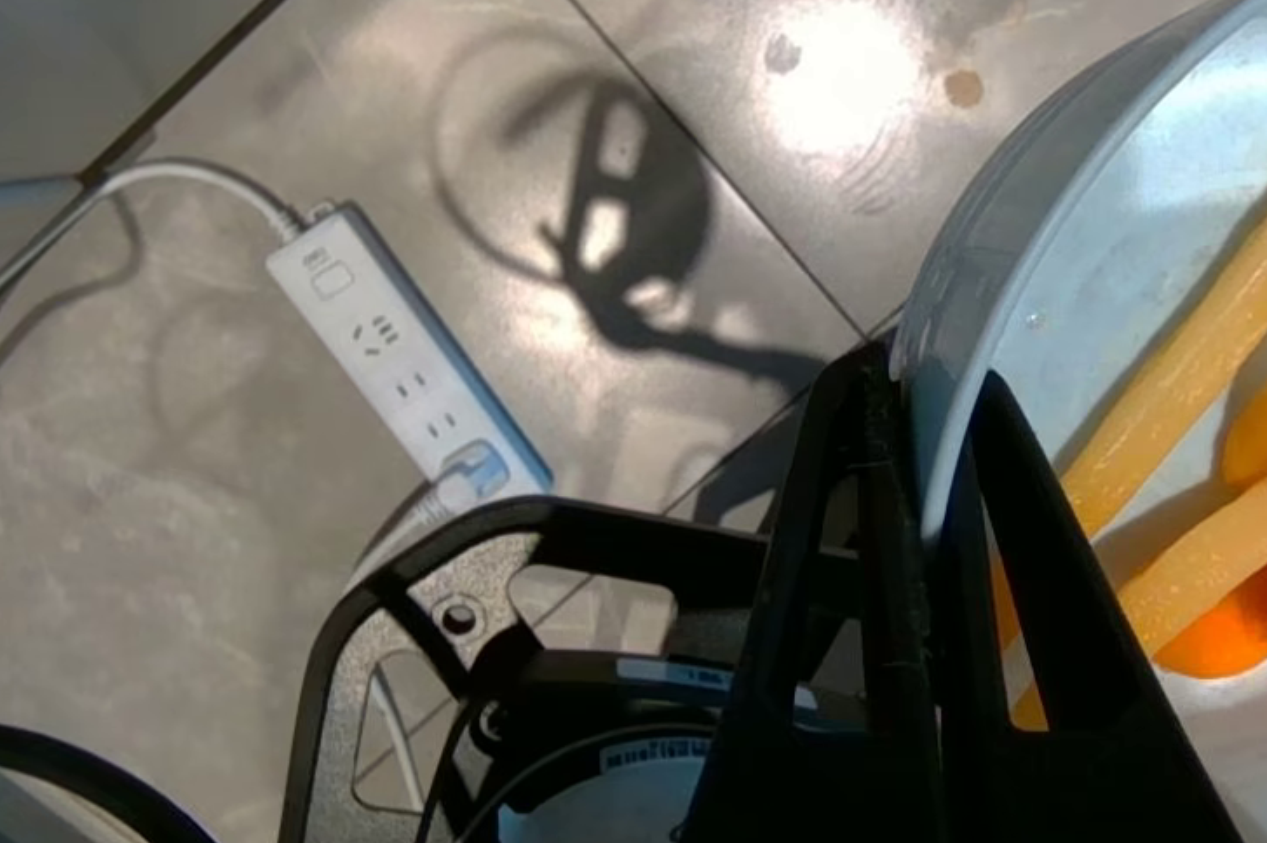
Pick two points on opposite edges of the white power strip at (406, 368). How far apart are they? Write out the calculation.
Actual size ≈ 6.1 cm
Edges: (366, 398), (450, 336)
Size in the image = √((450 − 366)² + (398 − 336)²) = 104 px
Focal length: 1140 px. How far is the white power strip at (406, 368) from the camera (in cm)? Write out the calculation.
Distance = focal length × actual size / size in the image = 1140 × 6.1 / 104 = 66.9 cm
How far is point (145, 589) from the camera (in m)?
0.712
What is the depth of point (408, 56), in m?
0.647
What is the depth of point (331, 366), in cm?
68.3
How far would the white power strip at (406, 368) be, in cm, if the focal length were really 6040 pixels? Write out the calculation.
Distance = focal length × actual size / size in the image = 6040 × 6.1 / 104 = 354.3 cm
